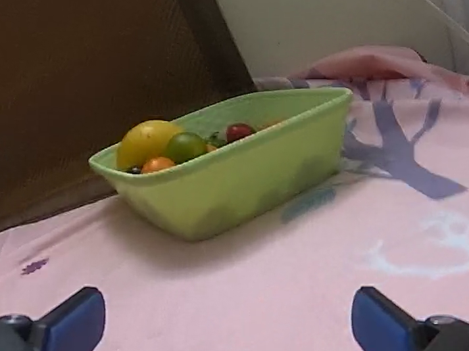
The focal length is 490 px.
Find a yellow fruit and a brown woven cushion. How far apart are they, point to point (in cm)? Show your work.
Yellow fruit: at (147, 141), depth ≈ 37.3 cm
Brown woven cushion: at (67, 20), depth ≈ 47.0 cm
Difference in the image plane ≈ 17.1 cm
Depth difference = 47.0 - 37.3 = 9.7 cm
Distance = sqrt(difference in the image plane^2 + depth difference^2) = sqrt(17.1^2 + 9.7^2) = 19.7 cm
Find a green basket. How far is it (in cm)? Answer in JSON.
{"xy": [202, 198], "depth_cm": 29.4}
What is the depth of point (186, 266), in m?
0.28
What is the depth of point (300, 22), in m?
0.51
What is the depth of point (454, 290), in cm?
18.8
